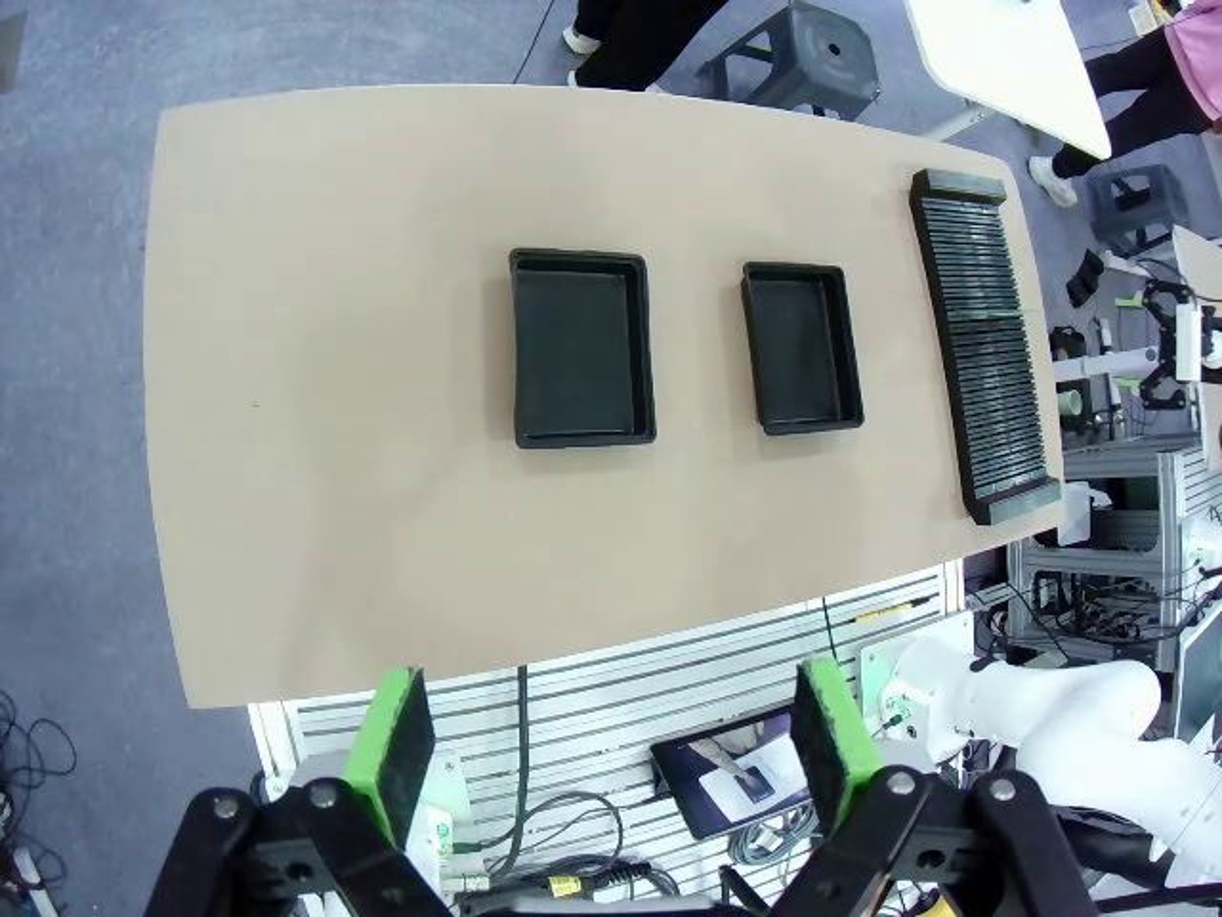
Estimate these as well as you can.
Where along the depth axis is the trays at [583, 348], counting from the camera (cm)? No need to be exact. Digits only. 67
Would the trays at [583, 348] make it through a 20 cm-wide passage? Yes.
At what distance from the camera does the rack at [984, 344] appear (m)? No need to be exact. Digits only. 0.84
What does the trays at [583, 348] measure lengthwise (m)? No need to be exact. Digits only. 0.19
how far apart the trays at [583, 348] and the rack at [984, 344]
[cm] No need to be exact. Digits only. 57
